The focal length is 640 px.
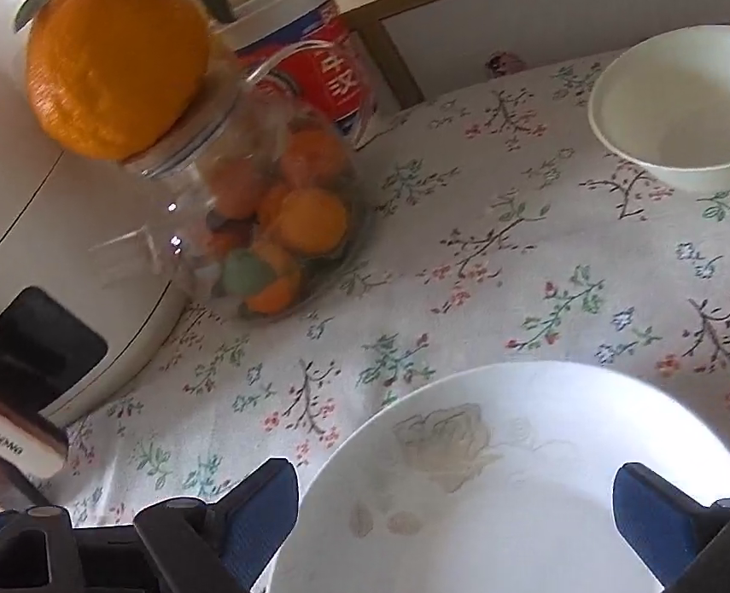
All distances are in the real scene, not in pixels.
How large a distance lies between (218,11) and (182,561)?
1.017 ft

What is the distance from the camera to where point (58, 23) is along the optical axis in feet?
0.835

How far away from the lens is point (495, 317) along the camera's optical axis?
29.5cm

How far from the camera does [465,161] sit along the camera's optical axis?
1.229ft

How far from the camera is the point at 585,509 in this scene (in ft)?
0.670

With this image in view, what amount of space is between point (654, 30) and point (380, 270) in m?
0.253

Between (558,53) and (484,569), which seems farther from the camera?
(558,53)

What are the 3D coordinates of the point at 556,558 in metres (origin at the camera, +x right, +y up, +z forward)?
(0.065, -0.092, 0.202)

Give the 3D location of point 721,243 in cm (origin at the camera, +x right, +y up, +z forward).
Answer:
(16.1, 2.6, 25.5)

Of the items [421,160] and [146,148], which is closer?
[146,148]

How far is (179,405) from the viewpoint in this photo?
14.48 inches

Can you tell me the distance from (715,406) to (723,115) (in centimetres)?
16.9

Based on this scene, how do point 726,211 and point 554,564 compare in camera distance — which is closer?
point 554,564

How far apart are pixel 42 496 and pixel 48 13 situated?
30.5cm

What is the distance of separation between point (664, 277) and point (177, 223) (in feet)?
0.830

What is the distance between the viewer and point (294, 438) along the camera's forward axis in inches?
12.24

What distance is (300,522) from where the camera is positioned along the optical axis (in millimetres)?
227

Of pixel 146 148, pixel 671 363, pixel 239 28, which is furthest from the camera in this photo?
pixel 239 28

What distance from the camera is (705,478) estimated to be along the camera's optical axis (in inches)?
6.61

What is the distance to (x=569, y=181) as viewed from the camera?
323 millimetres

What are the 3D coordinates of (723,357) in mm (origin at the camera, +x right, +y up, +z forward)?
(141, -24, 222)

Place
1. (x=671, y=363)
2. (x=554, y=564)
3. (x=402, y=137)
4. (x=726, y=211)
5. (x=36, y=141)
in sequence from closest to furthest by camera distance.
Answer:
(x=554, y=564), (x=671, y=363), (x=726, y=211), (x=36, y=141), (x=402, y=137)

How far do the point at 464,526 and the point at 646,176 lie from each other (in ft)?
0.657
